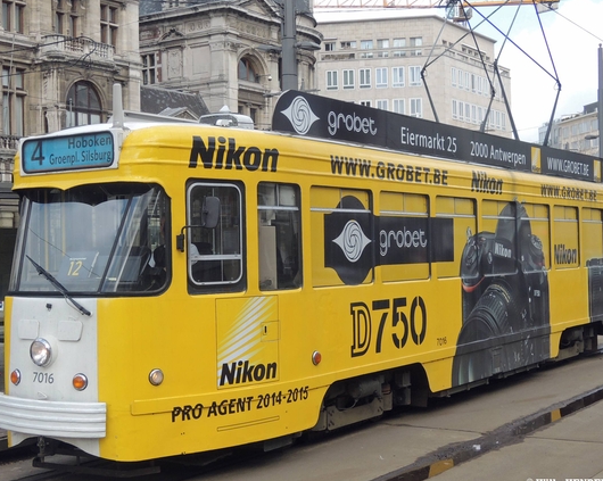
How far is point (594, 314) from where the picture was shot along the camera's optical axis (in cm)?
1381

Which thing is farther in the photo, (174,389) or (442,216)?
(442,216)

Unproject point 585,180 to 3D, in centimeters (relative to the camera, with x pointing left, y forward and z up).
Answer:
(-456, 1455, 97)

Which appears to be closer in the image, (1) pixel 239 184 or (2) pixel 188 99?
(1) pixel 239 184

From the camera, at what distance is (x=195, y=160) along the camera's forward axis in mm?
6996

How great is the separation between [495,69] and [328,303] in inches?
348

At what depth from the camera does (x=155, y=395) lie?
21.7ft

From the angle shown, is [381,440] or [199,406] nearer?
[199,406]

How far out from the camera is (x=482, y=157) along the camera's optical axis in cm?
1131

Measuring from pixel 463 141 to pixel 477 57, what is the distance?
68460 millimetres

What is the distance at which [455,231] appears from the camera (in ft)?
33.3

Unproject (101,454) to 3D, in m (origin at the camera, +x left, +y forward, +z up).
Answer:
(1.42, 6.50, -1.52)

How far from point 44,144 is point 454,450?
4.43 m

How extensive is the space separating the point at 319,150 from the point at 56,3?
114 ft

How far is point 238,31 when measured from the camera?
5247 centimetres

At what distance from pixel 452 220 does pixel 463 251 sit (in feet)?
1.40

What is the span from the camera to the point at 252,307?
7248mm

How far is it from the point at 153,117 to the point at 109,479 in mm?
2970

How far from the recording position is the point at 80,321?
668cm

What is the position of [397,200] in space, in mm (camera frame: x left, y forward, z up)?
(-972, 9175, 403)

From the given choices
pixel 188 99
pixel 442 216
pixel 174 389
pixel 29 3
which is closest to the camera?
pixel 174 389

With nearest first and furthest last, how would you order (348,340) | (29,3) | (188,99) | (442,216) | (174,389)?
(174,389) < (348,340) < (442,216) < (29,3) < (188,99)

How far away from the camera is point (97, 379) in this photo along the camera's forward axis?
6551mm
